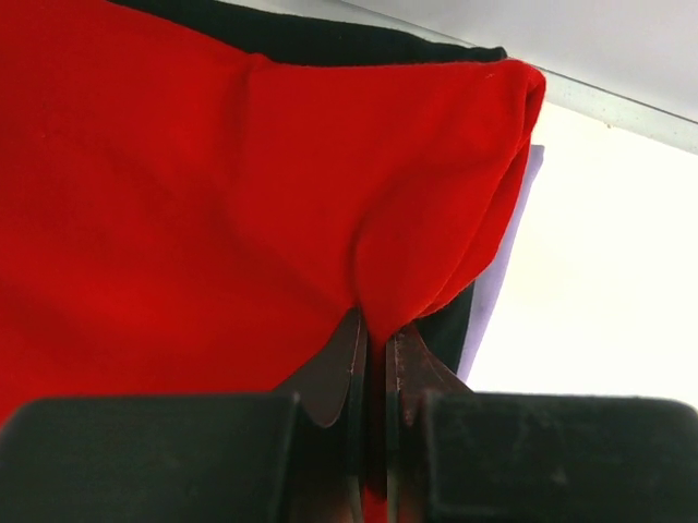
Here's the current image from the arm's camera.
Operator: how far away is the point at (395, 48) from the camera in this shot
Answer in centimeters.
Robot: Approximately 17.8 cm.
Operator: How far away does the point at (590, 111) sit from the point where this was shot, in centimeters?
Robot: 26.4 cm or so.
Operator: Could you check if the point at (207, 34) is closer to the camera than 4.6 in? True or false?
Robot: False.
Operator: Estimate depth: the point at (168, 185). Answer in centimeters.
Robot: The camera is 16.8 cm from the point at (168, 185).
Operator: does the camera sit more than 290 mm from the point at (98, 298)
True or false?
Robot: False.
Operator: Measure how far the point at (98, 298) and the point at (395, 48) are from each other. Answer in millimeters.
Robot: 142 mm
